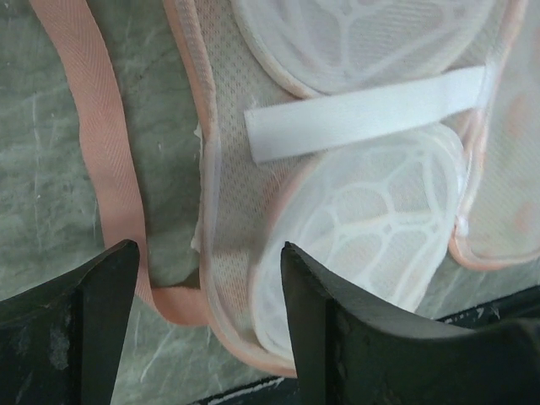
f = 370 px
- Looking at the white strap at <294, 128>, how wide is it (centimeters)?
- 2.2 cm
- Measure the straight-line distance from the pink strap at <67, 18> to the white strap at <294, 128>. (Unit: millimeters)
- 97 mm
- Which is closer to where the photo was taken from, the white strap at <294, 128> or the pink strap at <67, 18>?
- the pink strap
